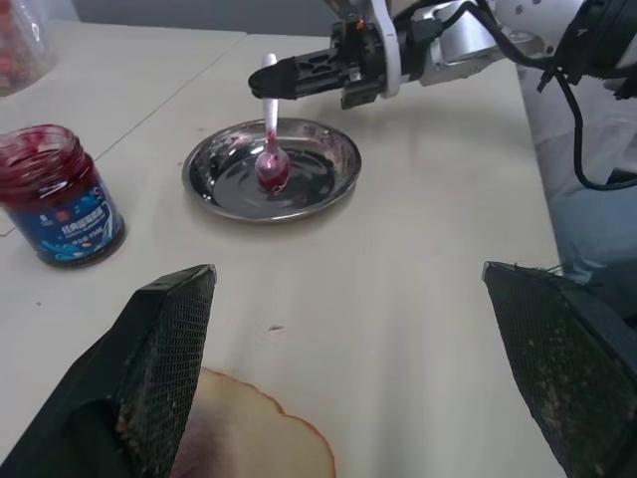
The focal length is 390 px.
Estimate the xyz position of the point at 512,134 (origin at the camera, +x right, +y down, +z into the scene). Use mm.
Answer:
(185, -103, 367)

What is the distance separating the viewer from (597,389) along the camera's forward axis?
6.2 centimetres

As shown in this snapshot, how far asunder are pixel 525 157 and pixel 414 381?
240 mm

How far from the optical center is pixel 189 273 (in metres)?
0.09

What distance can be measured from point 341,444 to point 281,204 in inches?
6.92

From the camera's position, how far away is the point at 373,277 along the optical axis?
0.819 feet

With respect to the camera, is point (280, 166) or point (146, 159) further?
point (146, 159)

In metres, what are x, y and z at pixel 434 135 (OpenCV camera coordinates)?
(0.112, -0.102, 0.369)

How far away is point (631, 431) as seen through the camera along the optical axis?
2.19 inches

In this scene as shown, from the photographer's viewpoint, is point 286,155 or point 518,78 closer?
point 286,155

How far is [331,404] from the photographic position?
0.19m

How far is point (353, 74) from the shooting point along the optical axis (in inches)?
11.76

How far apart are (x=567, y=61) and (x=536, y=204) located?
0.334 ft

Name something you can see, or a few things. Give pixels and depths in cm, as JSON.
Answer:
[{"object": "bread slice", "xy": [249, 438], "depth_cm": 17.1}]

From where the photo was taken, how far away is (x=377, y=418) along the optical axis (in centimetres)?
18.6

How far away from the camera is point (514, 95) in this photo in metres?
0.43

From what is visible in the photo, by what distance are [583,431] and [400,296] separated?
17.3 centimetres

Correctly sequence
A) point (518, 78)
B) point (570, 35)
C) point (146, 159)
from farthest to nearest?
1. point (518, 78)
2. point (146, 159)
3. point (570, 35)
